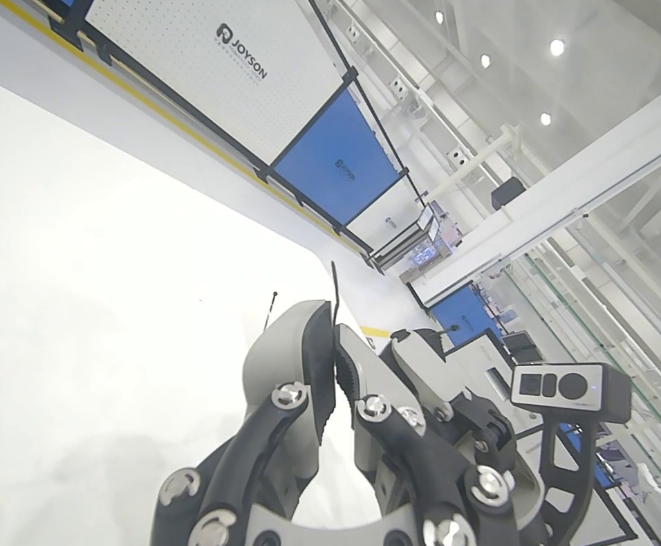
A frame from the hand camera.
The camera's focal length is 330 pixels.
Which is the far one, point (x=460, y=353) or point (x=182, y=292)?
Answer:
point (x=460, y=353)
Of point (x=597, y=158) and point (x=428, y=263), which one is farther from the camera?
Answer:
point (x=428, y=263)
Which of point (x=296, y=225) and point (x=522, y=264) is at the front, depth-wise?
Answer:
point (x=296, y=225)
